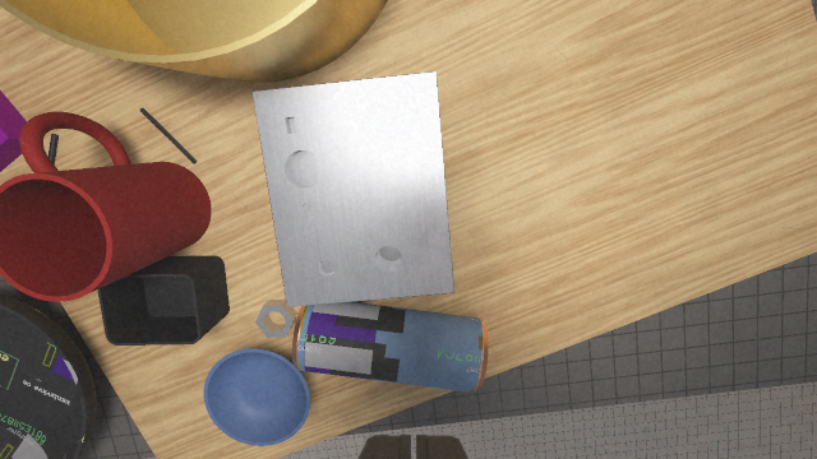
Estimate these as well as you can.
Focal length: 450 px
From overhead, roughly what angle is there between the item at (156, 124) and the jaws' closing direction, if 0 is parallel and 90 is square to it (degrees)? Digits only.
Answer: 47
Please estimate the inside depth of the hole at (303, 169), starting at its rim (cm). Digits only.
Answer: 1.5
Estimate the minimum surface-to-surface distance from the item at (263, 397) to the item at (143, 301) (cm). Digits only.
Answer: 2.4
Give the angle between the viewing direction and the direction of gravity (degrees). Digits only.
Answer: 12
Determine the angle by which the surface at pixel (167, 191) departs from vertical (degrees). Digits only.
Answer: 0
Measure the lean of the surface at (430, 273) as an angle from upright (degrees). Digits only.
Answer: 90
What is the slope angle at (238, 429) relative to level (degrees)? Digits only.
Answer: 59
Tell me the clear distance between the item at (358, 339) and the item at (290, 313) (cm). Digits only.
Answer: 0.9
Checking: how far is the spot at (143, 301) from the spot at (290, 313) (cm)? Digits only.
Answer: 11.7
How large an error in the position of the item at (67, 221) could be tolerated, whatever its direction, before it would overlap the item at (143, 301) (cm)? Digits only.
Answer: 0.5
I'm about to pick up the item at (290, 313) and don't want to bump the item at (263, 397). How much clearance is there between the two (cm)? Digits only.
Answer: 0.9
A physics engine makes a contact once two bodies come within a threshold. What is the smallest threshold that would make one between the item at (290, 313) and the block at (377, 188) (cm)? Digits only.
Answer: 1.9
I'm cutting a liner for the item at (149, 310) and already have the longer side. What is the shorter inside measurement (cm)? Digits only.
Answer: 4.7
